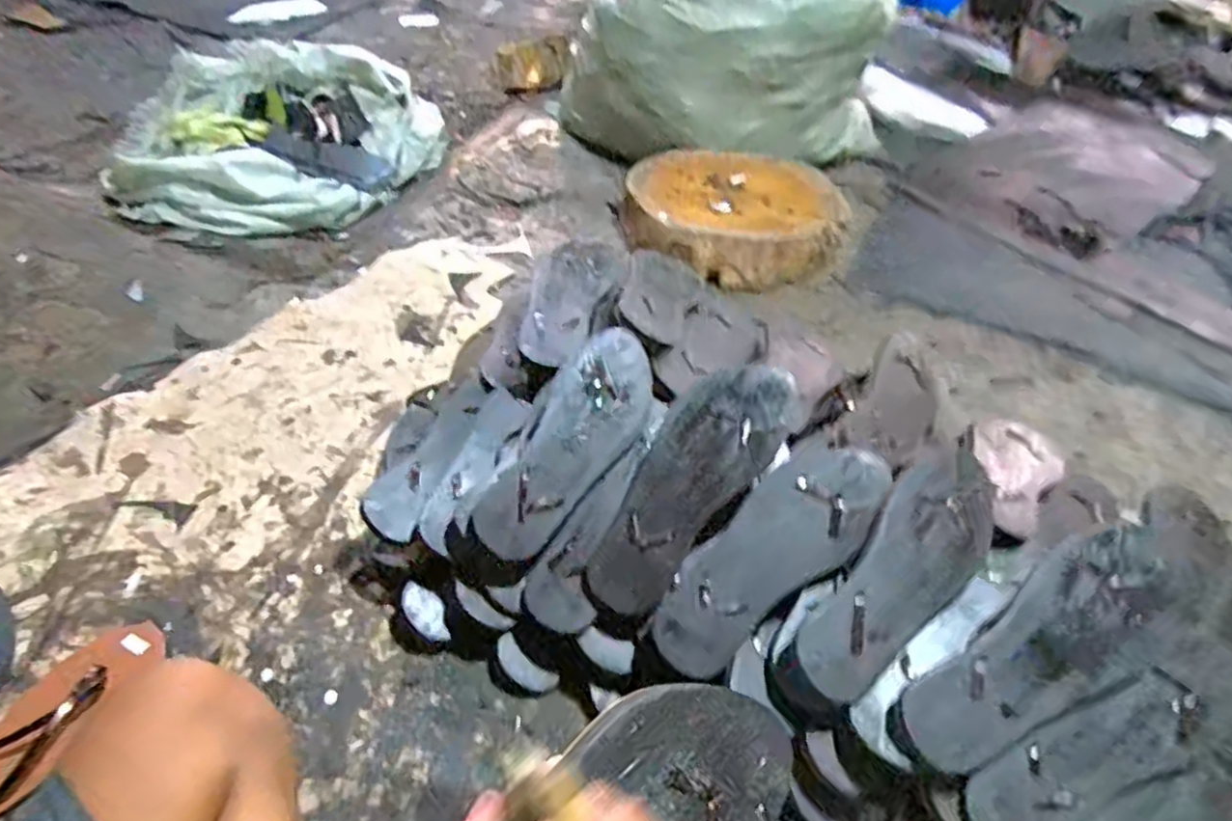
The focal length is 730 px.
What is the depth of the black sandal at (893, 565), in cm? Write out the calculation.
Edges: (982, 468), (781, 710)
True size ≈ 26.1 cm
Size in pixels = √((982 - 781)² + (710 - 468)²) = 315 px
Distance = focal length × true size / size in pixels = 730 × 26.1 / 315 = 60.5 cm
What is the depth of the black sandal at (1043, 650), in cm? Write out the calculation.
Edges: (925, 770), (1165, 541)
True size ≈ 25.5 cm
Size in pixels = √((1165 - 925)² + (770 - 541)²) = 332 px
Distance = focal length × true size / size in pixels = 730 × 25.5 / 332 = 56.1 cm
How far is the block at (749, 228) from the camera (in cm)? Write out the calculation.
Edges: (621, 202), (846, 231)
True size ≈ 38.6 cm
Size in pixels = √((846 - 621)² + (231 - 202)²) = 227 px
Distance = focal length × true size / size in pixels = 730 × 38.6 / 227 = 124.1 cm
